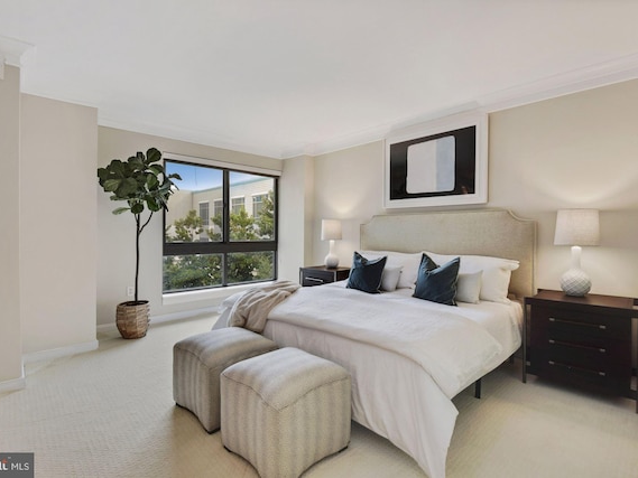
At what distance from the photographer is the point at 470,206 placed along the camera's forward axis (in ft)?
12.3

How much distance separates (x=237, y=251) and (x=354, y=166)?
7.43ft

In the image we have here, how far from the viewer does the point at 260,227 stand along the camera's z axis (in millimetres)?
5719

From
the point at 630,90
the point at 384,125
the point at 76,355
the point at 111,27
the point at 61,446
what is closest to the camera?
the point at 61,446

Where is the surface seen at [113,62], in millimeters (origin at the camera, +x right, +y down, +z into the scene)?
(-1695, -1463, 2761)

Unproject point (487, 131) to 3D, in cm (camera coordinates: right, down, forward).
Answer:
(176, -113, 355)

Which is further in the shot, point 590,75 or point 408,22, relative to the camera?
point 590,75

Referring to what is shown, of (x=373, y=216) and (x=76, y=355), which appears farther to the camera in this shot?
(x=373, y=216)

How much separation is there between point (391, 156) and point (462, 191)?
1.06 m

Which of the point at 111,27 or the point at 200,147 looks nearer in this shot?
the point at 111,27

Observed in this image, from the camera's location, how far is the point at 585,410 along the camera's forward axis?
2398 millimetres

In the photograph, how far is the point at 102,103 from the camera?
11.9 ft

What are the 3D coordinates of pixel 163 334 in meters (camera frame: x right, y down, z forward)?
(-1.88, 1.15, 4.03)

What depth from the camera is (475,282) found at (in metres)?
2.97

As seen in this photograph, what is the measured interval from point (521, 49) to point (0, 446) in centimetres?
433

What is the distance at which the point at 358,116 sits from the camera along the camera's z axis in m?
4.07

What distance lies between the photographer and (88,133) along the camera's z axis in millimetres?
3500

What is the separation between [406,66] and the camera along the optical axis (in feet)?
9.26

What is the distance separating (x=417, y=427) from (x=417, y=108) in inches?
127

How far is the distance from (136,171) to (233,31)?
2.17 metres

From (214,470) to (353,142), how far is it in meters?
4.23

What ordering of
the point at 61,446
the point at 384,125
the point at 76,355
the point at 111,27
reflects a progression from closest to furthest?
the point at 61,446 → the point at 111,27 → the point at 76,355 → the point at 384,125

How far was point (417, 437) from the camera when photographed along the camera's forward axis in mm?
1748
